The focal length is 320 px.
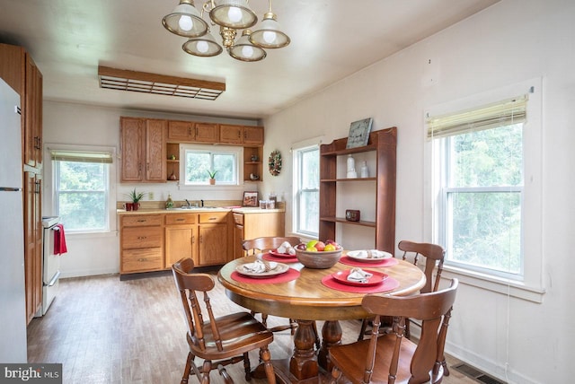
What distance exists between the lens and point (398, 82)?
9.86 feet

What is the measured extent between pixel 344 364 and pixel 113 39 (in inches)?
118

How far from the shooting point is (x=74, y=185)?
4871 mm

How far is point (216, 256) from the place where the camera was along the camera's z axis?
5.15 m

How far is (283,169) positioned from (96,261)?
126 inches

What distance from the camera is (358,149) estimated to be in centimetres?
323

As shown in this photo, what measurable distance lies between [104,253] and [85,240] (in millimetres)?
326

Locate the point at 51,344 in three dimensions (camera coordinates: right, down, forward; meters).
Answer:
(-1.96, 1.26, 2.69)

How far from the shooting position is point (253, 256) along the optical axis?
2465mm

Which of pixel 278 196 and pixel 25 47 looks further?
pixel 278 196

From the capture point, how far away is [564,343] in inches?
73.4

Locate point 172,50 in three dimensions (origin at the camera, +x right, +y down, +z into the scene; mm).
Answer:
(-1064, -1304, 2984)

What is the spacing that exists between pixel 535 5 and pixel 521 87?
492 mm

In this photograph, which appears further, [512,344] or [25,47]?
[25,47]

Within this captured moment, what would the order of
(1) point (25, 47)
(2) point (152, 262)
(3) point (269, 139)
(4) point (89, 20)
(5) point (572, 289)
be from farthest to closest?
(3) point (269, 139), (2) point (152, 262), (1) point (25, 47), (4) point (89, 20), (5) point (572, 289)

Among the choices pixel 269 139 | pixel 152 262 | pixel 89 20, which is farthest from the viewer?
pixel 269 139

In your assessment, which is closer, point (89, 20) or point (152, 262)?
point (89, 20)

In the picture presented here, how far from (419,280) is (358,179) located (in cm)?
156

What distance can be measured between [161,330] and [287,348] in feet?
3.98

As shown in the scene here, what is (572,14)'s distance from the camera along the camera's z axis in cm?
184

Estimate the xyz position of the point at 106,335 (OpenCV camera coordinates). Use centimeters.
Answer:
(-161, 127, 288)

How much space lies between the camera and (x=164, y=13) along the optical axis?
7.80 feet

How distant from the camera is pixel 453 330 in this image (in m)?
2.51
